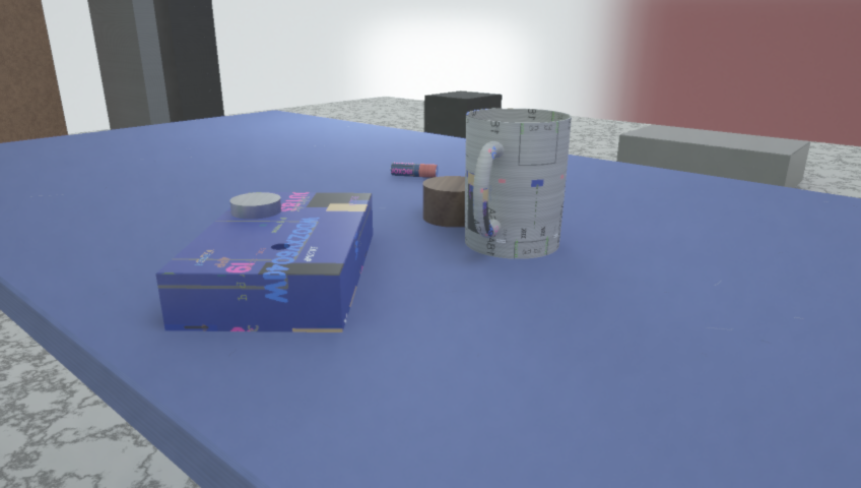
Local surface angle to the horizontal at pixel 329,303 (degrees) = 90
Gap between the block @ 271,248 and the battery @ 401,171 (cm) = 18.7
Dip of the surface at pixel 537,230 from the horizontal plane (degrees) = 89
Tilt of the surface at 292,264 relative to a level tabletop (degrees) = 0
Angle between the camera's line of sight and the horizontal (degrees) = 20
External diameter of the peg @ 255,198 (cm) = 3.4
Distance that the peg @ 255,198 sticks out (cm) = 0.9
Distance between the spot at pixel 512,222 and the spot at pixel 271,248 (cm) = 16.5
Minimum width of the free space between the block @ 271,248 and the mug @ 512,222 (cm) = 7.1
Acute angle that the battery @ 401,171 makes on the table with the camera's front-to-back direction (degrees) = 78
